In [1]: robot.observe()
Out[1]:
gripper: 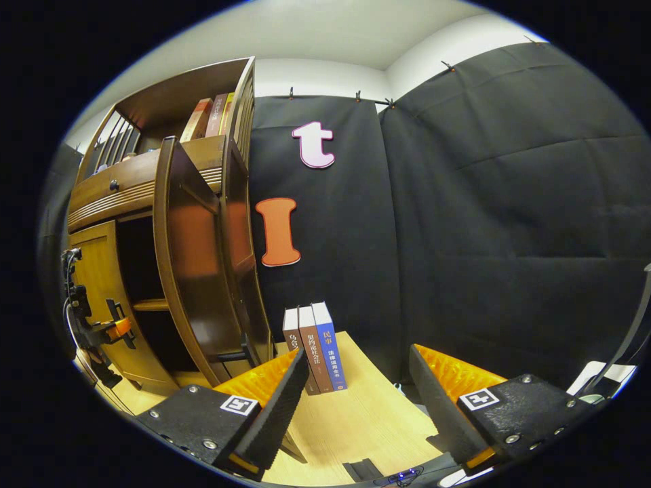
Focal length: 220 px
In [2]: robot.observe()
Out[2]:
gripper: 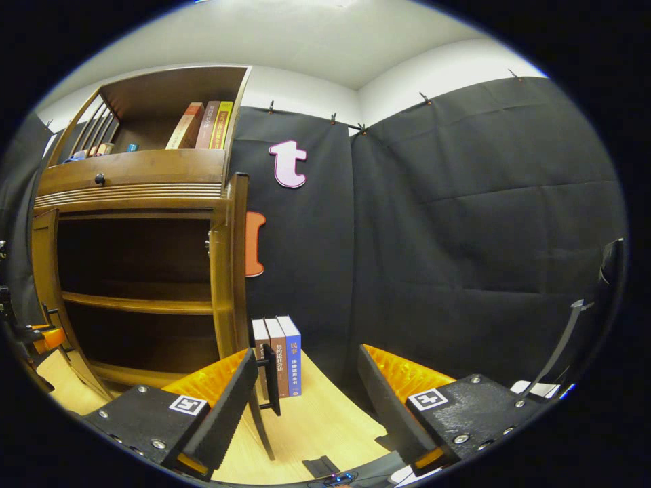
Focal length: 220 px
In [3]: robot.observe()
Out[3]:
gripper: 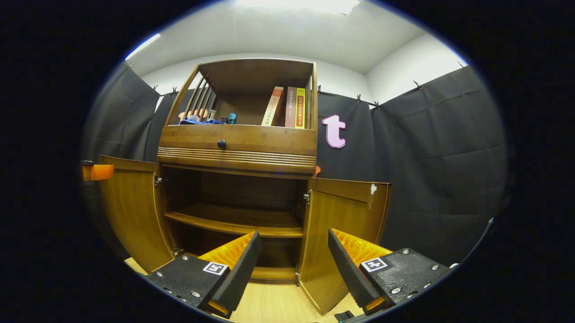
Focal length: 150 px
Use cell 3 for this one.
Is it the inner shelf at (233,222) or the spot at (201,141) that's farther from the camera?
The more distant is the inner shelf at (233,222).
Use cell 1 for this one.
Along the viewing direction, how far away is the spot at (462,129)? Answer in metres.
I'd say 0.610 m.
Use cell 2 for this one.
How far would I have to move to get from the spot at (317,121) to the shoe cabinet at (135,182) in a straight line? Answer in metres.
Somewhere around 1.229 m.
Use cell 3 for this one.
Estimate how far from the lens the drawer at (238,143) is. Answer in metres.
Somewhere near 0.408 m.
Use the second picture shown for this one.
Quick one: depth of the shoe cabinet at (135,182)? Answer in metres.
Estimated at 0.299 m.
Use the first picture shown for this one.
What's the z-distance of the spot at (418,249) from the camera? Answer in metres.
I'd say 0.937 m.
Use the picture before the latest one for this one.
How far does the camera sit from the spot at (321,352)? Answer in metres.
The spot at (321,352) sits about 1.077 m away.
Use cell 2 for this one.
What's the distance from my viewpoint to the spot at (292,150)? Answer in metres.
About 1.070 m from the camera.
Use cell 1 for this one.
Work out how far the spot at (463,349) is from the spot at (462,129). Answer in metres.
Just about 1.010 m.
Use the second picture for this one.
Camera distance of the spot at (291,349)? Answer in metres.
I'd estimate 0.512 m.
